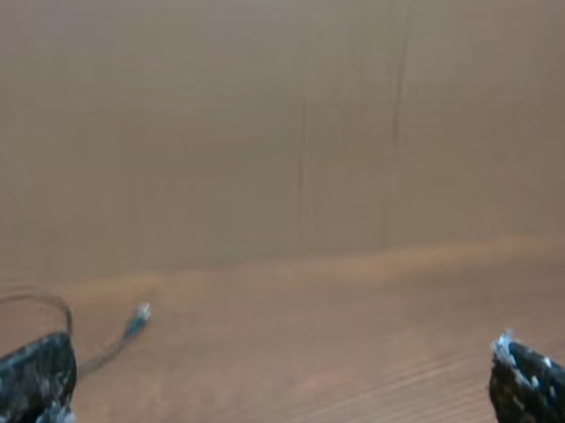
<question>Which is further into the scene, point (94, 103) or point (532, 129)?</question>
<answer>Point (532, 129) is further away.</answer>
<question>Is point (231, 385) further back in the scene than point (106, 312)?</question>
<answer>nope</answer>
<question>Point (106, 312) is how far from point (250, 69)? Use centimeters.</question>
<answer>The distance is about 37.5 cm.</answer>
